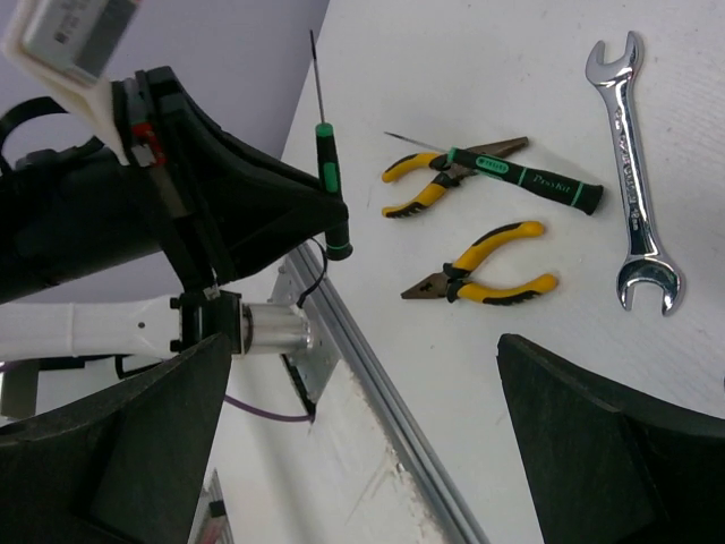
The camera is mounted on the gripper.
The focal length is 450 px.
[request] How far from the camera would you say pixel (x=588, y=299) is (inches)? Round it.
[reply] 11 inches
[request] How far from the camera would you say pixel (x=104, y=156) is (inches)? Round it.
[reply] 8 inches
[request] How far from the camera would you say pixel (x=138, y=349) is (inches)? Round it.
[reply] 18 inches
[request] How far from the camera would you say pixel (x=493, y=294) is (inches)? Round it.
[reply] 13 inches
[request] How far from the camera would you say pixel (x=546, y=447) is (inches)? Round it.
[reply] 4 inches
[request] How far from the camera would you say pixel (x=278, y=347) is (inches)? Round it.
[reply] 22 inches
